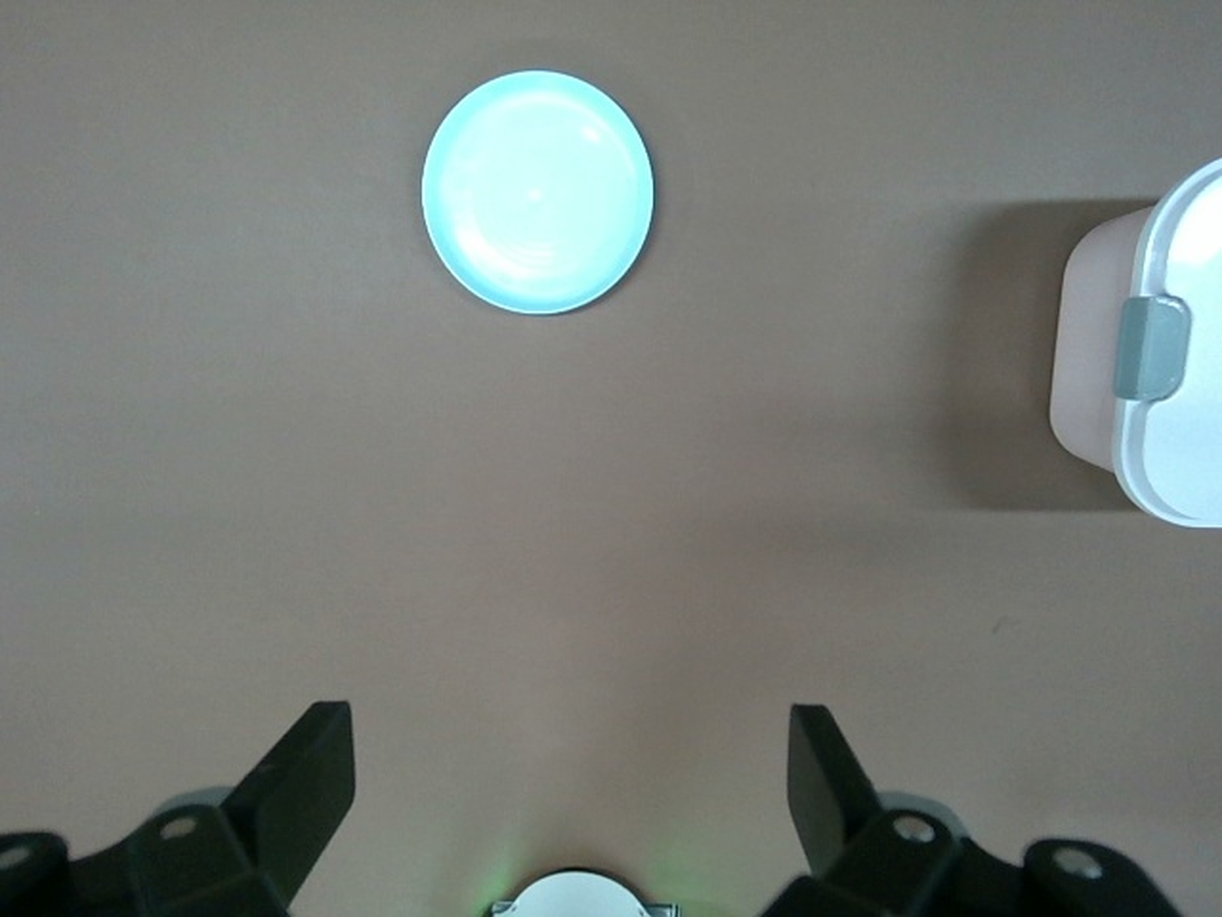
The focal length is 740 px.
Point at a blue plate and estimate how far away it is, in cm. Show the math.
Position in the image: (537, 190)
Endpoints: (454, 108), (621, 276)
Size in pixels = √((621 - 454)² + (276 - 108)²) = 237 px
Actual size ≈ 18.5 cm
Depth = focal length · actual size / size in pixels = 740 · 18.5 / 237 = 57.8 cm
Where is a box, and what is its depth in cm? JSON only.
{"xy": [1156, 363], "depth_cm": 46.4}
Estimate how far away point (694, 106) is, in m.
0.587
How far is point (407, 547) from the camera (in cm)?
66.6
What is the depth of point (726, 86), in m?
0.584
